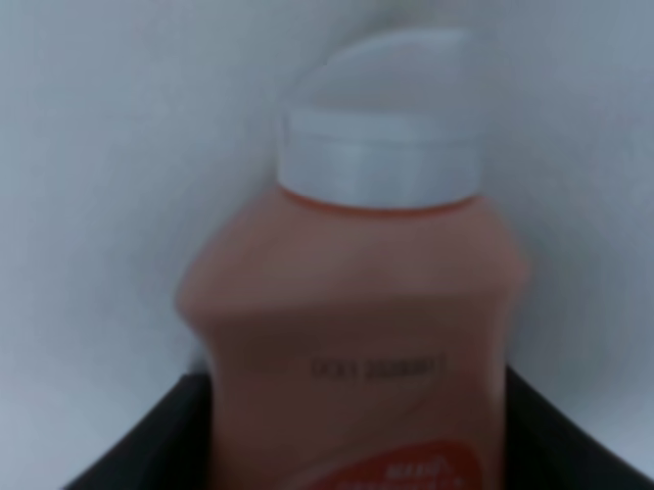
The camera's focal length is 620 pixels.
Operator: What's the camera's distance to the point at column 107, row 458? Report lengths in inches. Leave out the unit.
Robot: 3.7
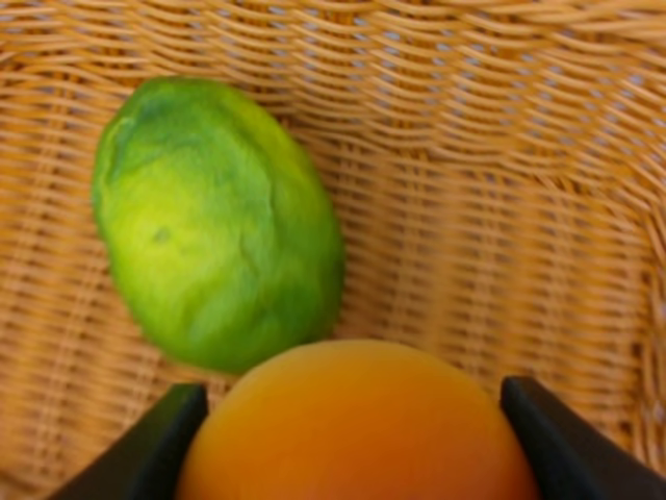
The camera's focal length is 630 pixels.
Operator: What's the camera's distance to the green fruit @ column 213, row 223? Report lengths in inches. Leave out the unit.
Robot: 6.6
